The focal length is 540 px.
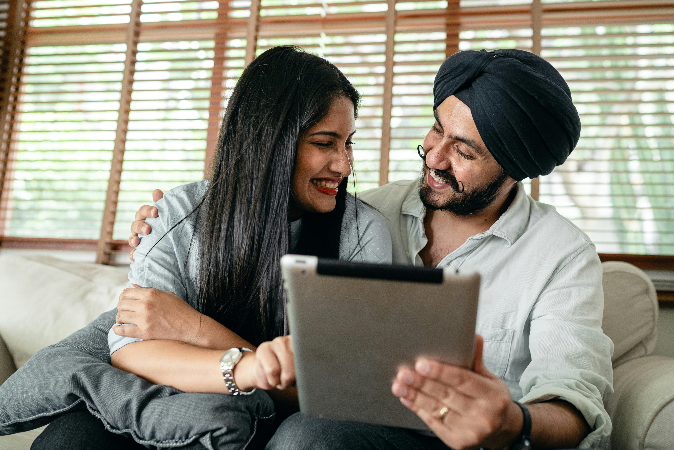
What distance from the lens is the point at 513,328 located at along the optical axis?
3.96 ft

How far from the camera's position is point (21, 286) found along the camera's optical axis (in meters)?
1.73

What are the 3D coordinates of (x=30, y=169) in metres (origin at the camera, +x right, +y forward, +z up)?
(-1.38, 2.38, 0.25)

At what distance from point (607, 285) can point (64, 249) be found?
82.8 inches

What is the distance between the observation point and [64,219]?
235 cm

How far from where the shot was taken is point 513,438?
0.84 metres

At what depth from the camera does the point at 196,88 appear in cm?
232

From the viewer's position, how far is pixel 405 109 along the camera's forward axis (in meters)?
2.16

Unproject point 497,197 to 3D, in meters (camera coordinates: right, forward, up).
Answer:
(0.41, 1.38, 0.07)

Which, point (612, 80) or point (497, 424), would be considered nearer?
point (497, 424)

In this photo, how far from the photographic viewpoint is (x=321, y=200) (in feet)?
4.02

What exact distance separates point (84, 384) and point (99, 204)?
63.5 inches

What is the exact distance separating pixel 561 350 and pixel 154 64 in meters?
2.08

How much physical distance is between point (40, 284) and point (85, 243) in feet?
1.92

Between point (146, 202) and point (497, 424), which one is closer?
point (497, 424)

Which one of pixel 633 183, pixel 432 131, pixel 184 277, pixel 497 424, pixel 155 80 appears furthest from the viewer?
pixel 155 80

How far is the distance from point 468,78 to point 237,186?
623 mm

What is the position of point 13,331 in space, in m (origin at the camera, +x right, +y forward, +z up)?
(-1.02, 1.67, -0.34)

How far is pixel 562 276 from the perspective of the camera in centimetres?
118

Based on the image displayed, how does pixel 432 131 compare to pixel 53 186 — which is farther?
pixel 53 186

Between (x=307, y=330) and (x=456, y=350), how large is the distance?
0.64ft

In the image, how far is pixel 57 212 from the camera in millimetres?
2366

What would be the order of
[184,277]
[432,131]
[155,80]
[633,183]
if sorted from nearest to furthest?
[184,277] < [432,131] < [633,183] < [155,80]
